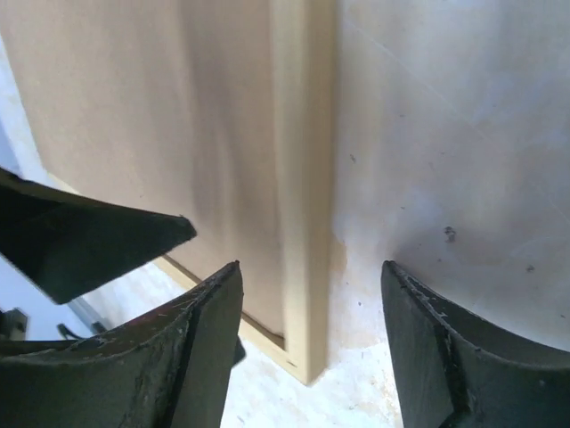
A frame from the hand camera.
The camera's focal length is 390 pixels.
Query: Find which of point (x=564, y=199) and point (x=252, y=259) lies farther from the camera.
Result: Point (x=252, y=259)
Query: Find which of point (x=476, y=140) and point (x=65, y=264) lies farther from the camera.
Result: Point (x=65, y=264)
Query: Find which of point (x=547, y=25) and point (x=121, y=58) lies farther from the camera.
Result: Point (x=121, y=58)
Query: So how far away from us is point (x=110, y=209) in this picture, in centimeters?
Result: Approximately 19.3 cm
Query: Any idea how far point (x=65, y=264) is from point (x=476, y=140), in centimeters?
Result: Approximately 19.1 cm
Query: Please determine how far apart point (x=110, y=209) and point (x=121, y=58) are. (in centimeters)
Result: Approximately 11.7 cm
